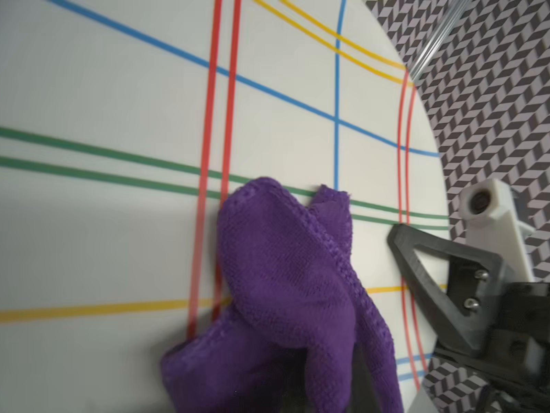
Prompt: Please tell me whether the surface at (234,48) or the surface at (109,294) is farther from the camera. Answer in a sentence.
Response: The surface at (234,48) sits farther back.

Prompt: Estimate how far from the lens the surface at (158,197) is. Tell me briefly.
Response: Somewhere near 87 millimetres.

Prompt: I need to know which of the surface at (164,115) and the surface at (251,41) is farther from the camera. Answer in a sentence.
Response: The surface at (251,41) lies farther out.

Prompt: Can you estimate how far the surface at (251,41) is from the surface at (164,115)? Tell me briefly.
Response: Around 55 millimetres.

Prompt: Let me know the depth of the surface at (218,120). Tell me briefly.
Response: Somewhere near 100 millimetres.

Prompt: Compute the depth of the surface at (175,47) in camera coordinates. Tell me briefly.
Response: 98 millimetres.

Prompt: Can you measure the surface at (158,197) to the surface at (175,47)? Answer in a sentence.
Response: They're about 57 millimetres apart.

